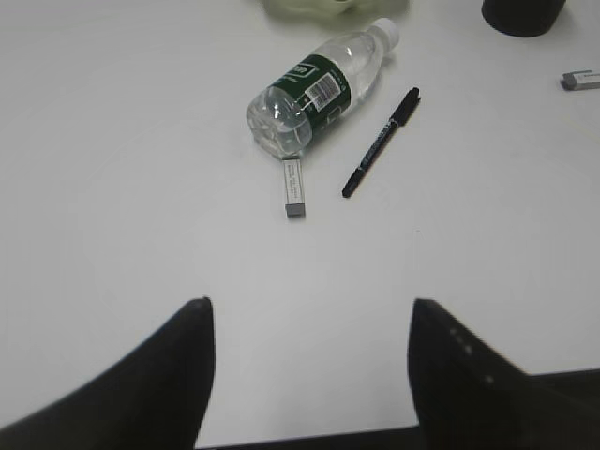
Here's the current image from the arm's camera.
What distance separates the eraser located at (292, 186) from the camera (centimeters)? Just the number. 37.8
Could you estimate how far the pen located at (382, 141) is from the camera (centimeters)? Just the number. 40.4
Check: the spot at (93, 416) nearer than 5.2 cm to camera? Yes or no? No.
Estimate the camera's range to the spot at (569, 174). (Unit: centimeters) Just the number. 39.2
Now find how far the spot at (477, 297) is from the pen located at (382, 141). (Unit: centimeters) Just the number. 15.3
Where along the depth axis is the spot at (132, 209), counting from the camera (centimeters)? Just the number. 37.7
